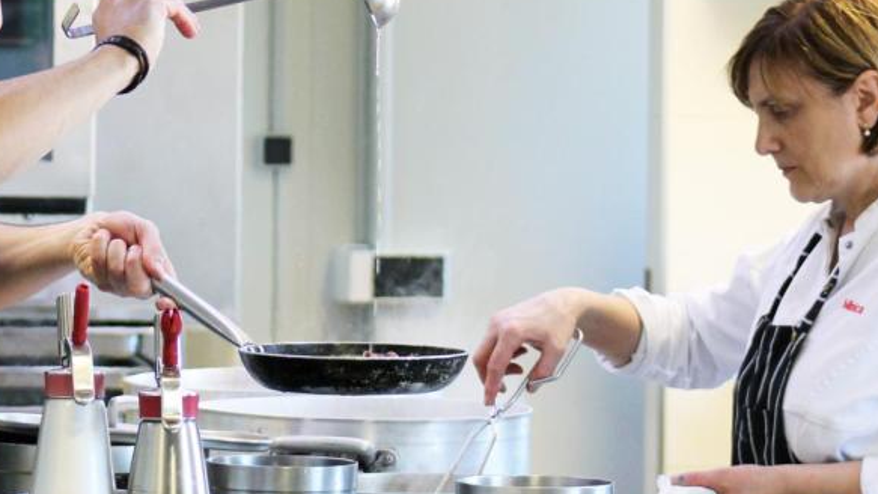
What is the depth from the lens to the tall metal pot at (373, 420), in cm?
387.9
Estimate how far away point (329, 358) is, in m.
3.866
